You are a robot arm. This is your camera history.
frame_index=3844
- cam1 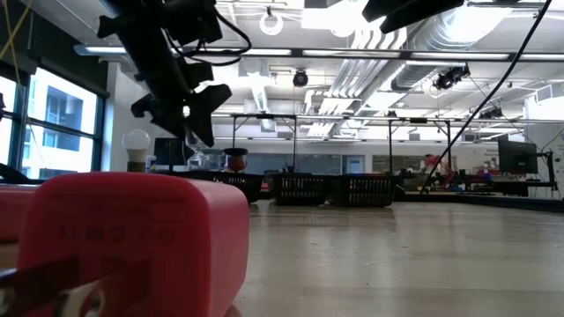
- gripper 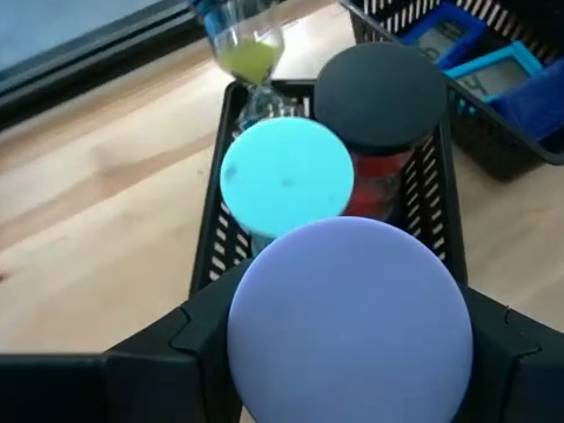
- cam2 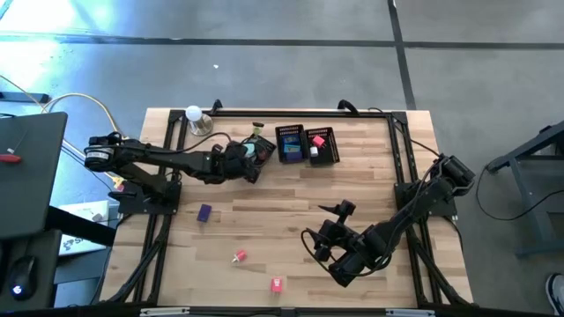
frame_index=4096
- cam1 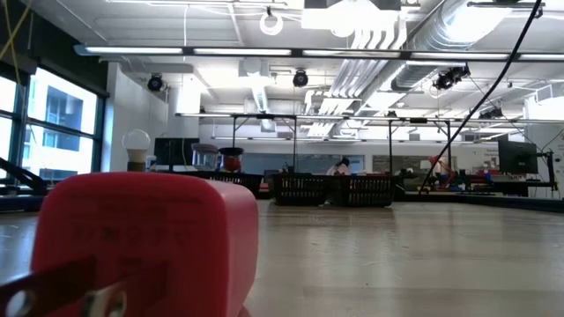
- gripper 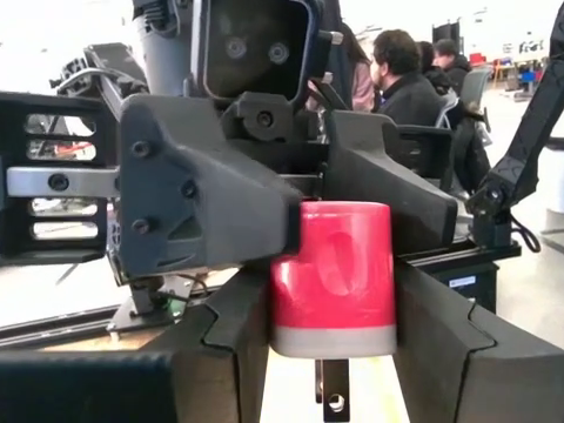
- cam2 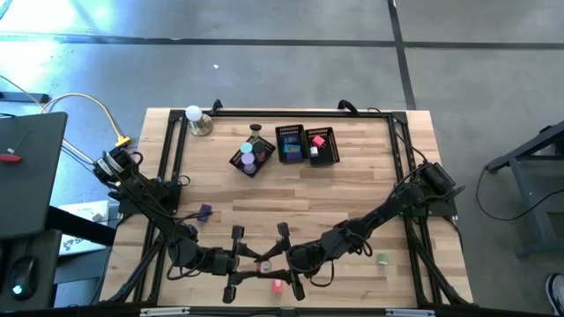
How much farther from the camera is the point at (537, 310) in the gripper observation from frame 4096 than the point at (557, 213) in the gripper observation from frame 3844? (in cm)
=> 167.6 centimeters
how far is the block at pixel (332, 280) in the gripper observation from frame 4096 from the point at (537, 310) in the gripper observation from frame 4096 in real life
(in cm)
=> around 227.6 centimeters
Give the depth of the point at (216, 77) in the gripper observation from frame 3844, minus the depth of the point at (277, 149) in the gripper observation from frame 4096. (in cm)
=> 12.1 centimeters
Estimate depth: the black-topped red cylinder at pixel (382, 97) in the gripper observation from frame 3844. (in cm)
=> around 13.2 centimeters
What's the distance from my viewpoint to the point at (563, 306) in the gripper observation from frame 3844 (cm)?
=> around 19.1 centimeters
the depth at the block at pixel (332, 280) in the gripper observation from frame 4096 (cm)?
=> around 8.2 centimeters
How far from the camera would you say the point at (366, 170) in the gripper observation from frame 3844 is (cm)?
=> around 13.7 centimeters
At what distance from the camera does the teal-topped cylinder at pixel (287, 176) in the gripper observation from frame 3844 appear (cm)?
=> around 12.4 centimeters
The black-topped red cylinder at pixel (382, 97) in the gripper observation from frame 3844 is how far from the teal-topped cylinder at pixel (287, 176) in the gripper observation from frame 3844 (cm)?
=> around 4.5 centimeters
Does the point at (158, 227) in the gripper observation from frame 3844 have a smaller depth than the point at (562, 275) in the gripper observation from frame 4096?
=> yes
